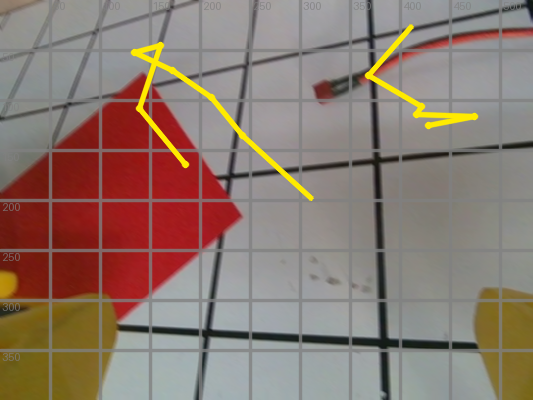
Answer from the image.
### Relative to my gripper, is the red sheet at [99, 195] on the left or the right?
Left.

